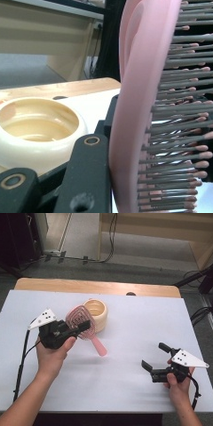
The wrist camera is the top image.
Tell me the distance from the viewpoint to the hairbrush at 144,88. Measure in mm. 56mm
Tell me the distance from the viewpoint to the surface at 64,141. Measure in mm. 204mm
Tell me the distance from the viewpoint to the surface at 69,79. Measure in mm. 2083mm
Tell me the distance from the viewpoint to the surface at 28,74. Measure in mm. 2063mm
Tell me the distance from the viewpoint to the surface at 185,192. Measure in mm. 79mm
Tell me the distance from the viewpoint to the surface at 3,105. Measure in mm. 230mm
